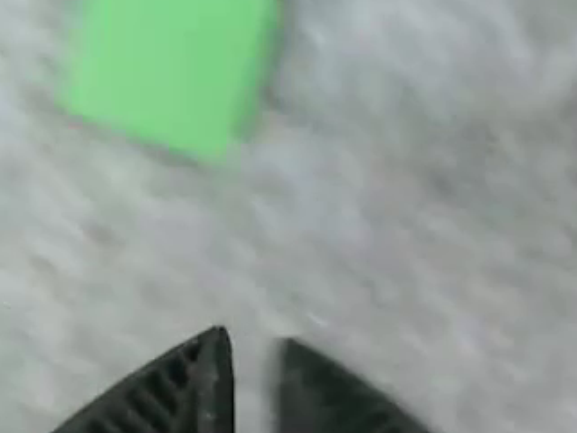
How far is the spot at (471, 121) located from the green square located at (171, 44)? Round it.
Around 6 centimetres

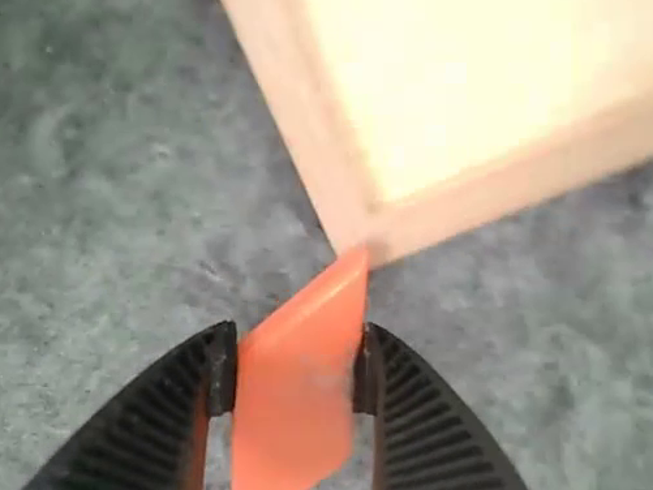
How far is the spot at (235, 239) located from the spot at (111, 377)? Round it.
Around 5 centimetres

